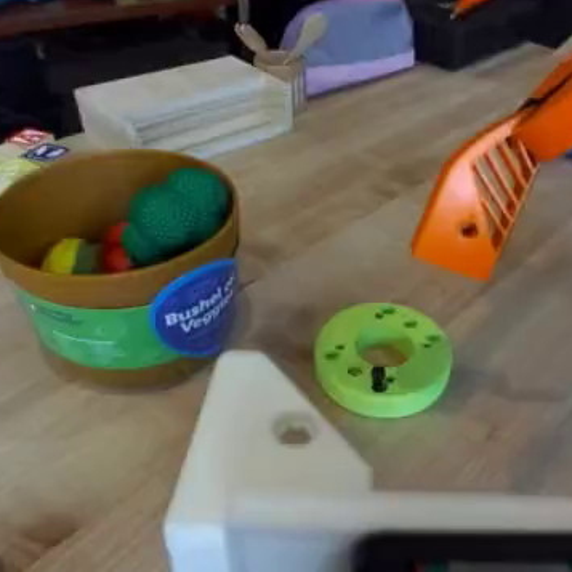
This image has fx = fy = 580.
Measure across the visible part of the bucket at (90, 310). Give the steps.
Physical span ≈ 15.8 cm
Edges: (110, 151), (110, 386)
Apparent span = 386 − 151 = 235 px
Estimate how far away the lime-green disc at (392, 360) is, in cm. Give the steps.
Physical span ≈ 8.8 cm
Edges: (314, 360), (451, 360)
Apparent span = 451 − 314 = 137 px
Depth = focal length × physical span / apparent span = 580 × 8.8 / 137 = 37.3 cm
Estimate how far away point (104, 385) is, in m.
0.366
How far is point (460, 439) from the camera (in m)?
0.353
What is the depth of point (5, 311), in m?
0.418
